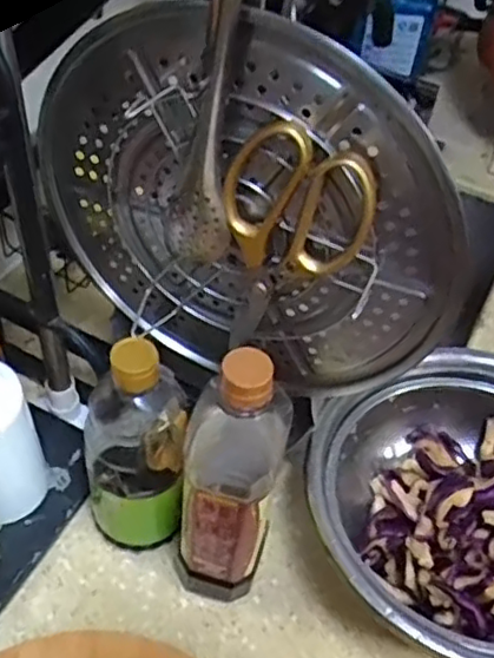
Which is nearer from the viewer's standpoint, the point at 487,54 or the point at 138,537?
the point at 138,537

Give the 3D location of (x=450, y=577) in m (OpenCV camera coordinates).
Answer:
(0.169, 0.205, 0.613)

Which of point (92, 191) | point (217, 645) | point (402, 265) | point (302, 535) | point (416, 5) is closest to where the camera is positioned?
point (402, 265)

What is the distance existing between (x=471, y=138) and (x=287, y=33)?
0.871 metres

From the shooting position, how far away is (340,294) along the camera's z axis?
0.506 m

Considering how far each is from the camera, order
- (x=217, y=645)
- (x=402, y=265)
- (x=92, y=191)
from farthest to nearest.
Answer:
(x=217, y=645)
(x=92, y=191)
(x=402, y=265)

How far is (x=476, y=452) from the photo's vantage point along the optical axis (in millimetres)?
718

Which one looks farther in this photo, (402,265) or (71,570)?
(71,570)

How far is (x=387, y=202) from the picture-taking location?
438 millimetres

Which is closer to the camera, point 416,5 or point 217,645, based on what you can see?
point 217,645

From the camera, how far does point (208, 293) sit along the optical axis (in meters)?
0.558

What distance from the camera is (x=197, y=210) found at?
0.482 metres

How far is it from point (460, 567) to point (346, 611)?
104 millimetres

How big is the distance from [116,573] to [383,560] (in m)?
0.233

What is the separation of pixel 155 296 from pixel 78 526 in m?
0.235

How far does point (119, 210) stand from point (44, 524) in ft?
0.945

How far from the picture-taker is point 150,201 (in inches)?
20.50

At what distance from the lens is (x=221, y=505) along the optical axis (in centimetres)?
51.6

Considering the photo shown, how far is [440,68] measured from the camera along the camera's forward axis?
1.349 metres

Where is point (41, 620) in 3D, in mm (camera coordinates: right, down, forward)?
(-171, 243, 608)

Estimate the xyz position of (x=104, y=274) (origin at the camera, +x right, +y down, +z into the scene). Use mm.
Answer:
(-116, -45, 593)

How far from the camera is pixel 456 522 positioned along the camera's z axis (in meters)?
0.634

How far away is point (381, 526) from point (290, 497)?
97 mm
